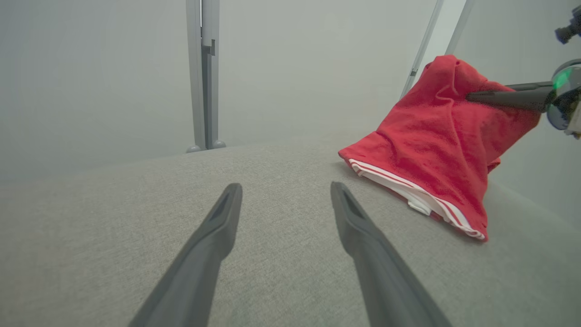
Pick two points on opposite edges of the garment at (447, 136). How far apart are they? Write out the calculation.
True span ~ 19.5 cm
Edge pixels: (408, 203), (483, 76)
Apparent span = sqrt((483 - 408)**2 + (203 - 76)**2) = 147 px
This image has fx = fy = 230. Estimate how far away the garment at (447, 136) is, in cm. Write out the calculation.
Depth = focal length * true span / apparent span = 230 * 19.5 / 147 = 30.5 cm
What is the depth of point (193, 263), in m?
0.064
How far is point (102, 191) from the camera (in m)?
0.229
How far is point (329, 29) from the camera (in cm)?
68.2
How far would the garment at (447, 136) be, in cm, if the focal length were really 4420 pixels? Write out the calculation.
Depth = focal length * true span / apparent span = 4420 * 19.5 / 147 = 586.3 cm
